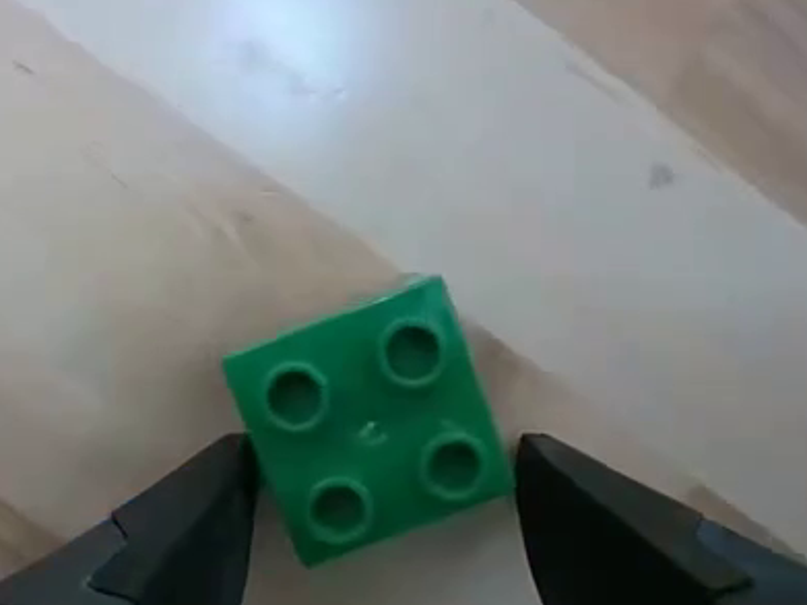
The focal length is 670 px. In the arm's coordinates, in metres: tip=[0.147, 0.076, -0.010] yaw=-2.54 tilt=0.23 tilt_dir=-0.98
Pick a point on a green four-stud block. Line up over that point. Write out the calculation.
Green four-stud block: pixel (370, 444)
Spot straight below the gripper: (384, 461)
Offset right in the image ≈ -0.003 m
Offset up in the image ≈ 0.007 m
Image right, in the arm's axes = (cos(yaw), sin(yaw)) = (cos(-2.54), sin(-2.54)) = (-0.824, -0.566)
Image up, in the arm's axes = (-sin(yaw), cos(yaw)) = (0.566, -0.824)
Move = offset right × image right + offset up × image up = -0.003 × (-0.824, -0.566) + 0.007 × (0.566, -0.824) = (0.006, -0.004) m
Goal = tip + move = (0.147, 0.076) + (0.006, -0.004) = (0.153, 0.072) m
Distance to move = √(0.006² + (-0.004)²) = 0.007 m
Lined up before the move (within 0.02 m)? 0.007 < 0.02, so yes
